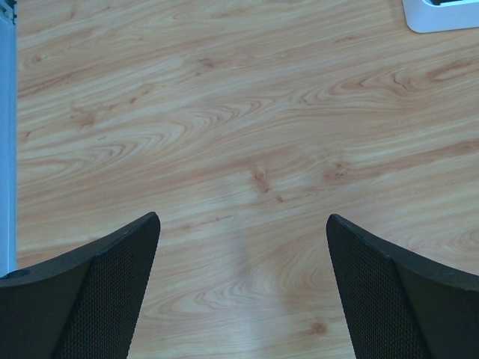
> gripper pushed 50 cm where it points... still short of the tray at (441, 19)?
no
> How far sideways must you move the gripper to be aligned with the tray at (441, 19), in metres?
It's 0.231 m right.
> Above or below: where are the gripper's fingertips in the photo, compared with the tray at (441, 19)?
The gripper's fingertips appear below the tray at (441, 19) in the photo.
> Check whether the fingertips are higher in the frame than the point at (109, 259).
Yes.
